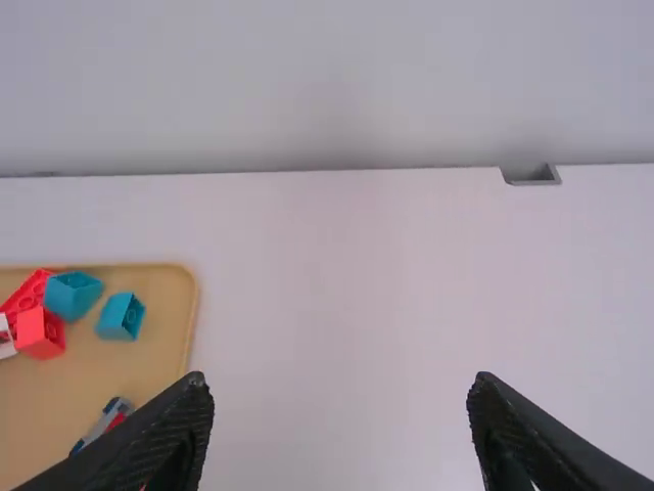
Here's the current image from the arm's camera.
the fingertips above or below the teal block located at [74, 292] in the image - Below
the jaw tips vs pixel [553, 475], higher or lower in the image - Higher
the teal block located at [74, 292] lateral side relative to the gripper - Left
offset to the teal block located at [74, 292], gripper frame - Left by 22.4 cm, then down by 10.9 cm, then forward by 21.7 cm
